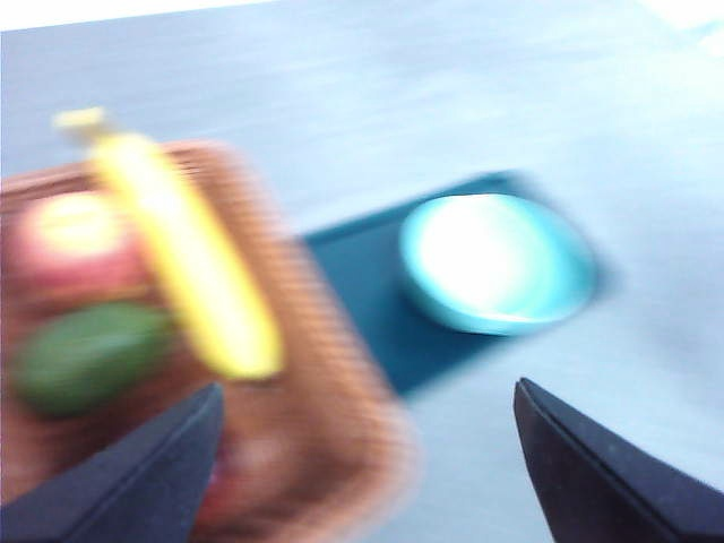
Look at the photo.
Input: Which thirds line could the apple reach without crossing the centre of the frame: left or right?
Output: left
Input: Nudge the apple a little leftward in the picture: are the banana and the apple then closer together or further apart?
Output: further apart
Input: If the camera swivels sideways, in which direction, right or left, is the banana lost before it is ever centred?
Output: right
